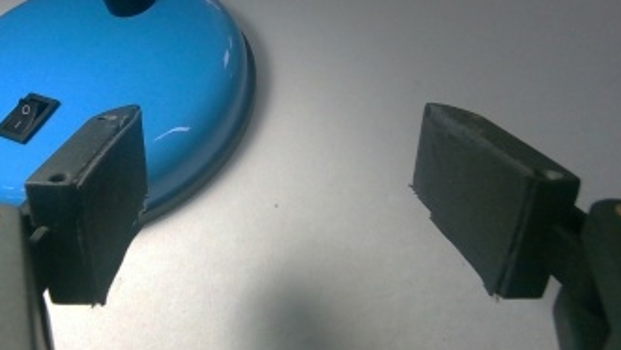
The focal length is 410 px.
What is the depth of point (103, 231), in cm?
7.5
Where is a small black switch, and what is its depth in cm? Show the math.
Location: (36, 107)
Edges: (10, 137), (42, 98)
Size in the image = √((42 - 10)² + (137 - 98)²) = 50 px
Real size ≈ 1.9 cm
Distance = focal length · real size / size in the image = 410 · 1.9 / 50 = 15.6 cm
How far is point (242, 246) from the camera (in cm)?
14.3
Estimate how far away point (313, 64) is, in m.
0.191
